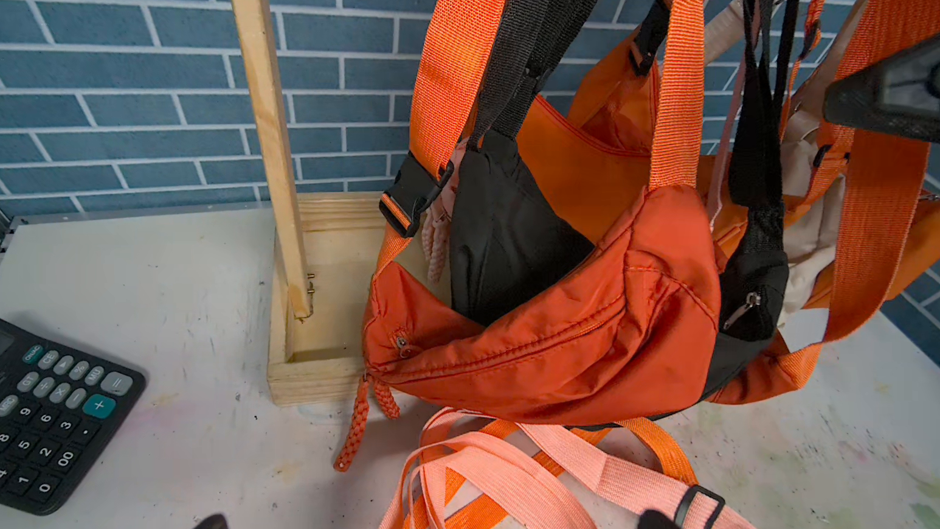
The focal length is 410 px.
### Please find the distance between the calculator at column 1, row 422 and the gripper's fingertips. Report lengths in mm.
428

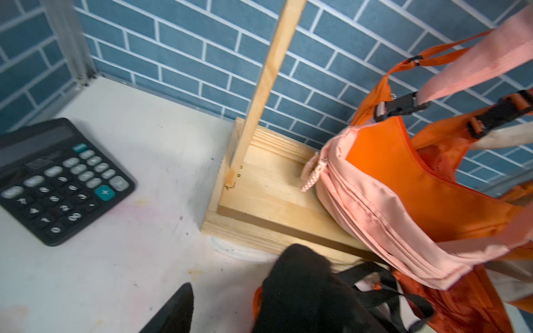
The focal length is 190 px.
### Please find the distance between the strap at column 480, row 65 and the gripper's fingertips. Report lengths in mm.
315

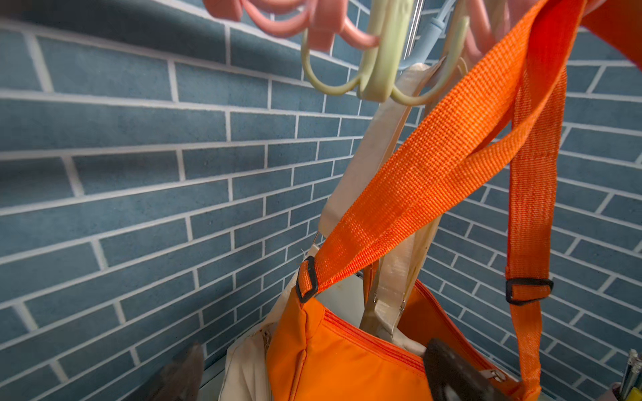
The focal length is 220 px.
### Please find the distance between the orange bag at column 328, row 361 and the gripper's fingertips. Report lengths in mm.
166

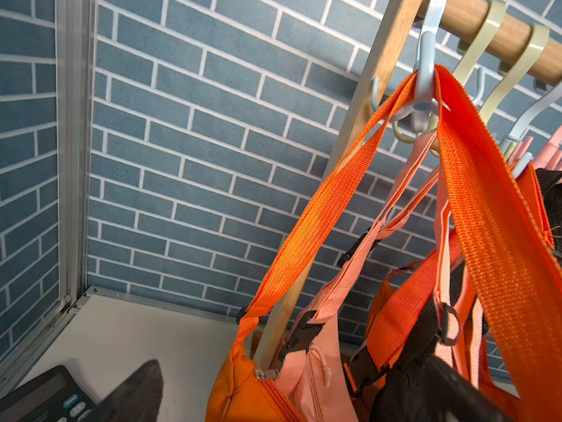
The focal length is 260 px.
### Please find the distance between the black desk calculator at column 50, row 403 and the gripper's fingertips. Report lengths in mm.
431

